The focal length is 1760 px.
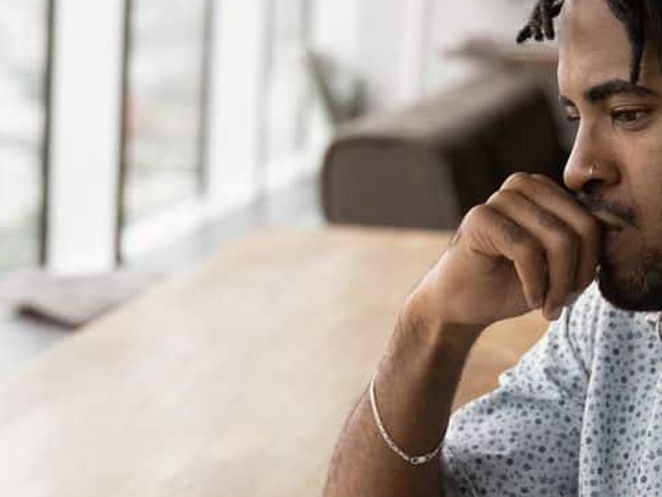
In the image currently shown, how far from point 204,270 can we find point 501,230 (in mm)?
1611

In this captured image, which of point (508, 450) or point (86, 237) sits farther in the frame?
point (86, 237)

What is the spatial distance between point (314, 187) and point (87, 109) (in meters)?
1.99

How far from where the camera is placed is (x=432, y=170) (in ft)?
12.9

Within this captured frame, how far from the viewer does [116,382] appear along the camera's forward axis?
2199mm

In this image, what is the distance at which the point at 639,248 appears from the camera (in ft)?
4.31

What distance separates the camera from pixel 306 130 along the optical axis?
25.0ft

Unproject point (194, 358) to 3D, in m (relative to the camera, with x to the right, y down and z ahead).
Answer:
(-0.18, 0.15, 2.34)

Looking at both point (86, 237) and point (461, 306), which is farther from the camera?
point (86, 237)

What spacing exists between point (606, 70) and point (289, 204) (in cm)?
444

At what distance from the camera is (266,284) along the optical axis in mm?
2860

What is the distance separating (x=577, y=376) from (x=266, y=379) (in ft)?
2.50

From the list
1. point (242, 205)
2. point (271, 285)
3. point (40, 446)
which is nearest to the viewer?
point (40, 446)

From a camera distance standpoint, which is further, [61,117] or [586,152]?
[61,117]

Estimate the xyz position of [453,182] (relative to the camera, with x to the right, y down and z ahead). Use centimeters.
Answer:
(27, -15, 392)

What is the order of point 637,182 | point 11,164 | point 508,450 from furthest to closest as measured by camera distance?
point 11,164
point 508,450
point 637,182

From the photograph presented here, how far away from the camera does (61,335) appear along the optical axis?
3.08 metres

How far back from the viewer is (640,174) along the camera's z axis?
4.27 feet

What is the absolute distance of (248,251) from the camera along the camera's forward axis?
3.16 m

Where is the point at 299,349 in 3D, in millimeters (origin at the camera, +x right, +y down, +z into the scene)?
(-43, 138, 2409)

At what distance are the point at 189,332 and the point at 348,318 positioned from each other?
26cm

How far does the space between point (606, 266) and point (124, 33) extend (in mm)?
3186

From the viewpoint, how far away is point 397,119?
435cm
